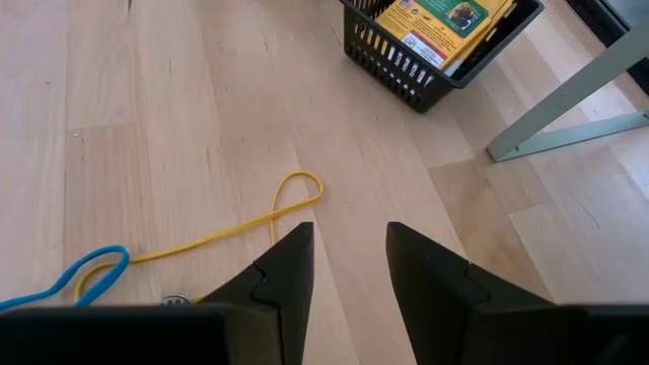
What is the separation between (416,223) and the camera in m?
0.23

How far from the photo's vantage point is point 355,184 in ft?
0.75

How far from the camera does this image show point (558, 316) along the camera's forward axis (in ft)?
0.13

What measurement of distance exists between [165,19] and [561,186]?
347 millimetres

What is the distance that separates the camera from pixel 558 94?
0.20 meters

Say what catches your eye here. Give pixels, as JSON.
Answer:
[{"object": "blue band", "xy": [69, 273]}]

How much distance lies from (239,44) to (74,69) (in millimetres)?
118

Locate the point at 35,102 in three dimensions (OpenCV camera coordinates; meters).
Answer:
(-0.186, -0.051, 0.212)

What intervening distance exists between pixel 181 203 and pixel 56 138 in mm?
90

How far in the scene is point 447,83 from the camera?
0.705 feet

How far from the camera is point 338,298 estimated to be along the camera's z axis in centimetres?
19.3

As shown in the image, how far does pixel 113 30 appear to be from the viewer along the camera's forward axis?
250mm

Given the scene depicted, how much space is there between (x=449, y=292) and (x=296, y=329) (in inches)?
1.38

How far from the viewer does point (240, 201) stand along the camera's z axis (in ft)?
0.68

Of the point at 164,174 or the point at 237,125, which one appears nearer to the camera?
the point at 164,174

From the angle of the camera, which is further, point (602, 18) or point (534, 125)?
point (602, 18)

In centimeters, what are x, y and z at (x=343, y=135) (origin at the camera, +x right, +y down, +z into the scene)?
(1.5, -3.5, 24.7)

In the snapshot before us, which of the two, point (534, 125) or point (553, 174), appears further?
point (553, 174)
